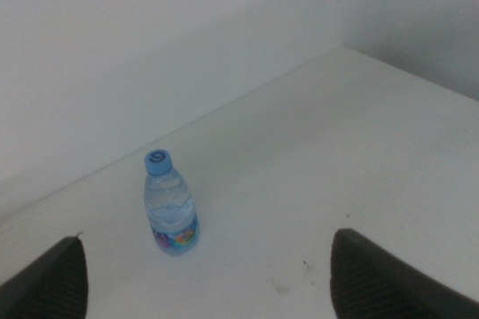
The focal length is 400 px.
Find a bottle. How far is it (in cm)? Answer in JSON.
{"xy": [168, 200], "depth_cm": 48.9}
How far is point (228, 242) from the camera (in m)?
0.57
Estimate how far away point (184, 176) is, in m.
0.68
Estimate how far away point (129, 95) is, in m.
0.68
